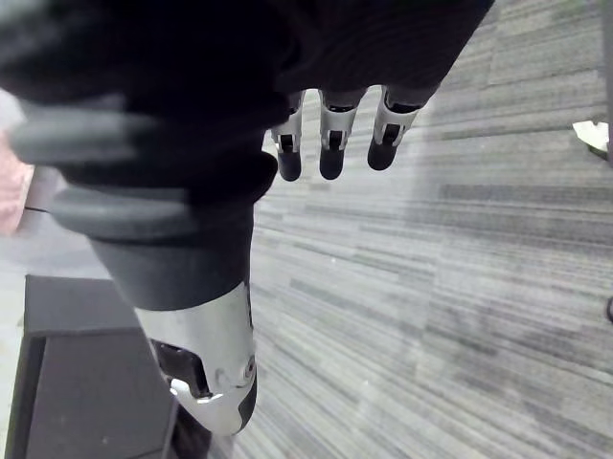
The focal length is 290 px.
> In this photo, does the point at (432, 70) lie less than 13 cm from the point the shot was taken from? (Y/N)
Y
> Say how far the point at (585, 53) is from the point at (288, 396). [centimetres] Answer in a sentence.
The actual distance between the point at (585, 53) and the point at (288, 396) is close to 98 cm.
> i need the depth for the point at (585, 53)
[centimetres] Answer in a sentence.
Looking through the camera, the point at (585, 53) is about 45 cm away.
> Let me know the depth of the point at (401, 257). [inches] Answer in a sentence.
The distance between the lens and the point at (401, 257) is 25 in.
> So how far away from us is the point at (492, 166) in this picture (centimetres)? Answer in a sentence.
In camera coordinates, the point at (492, 166) has a depth of 53 cm.
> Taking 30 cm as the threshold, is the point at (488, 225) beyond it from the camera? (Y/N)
Y
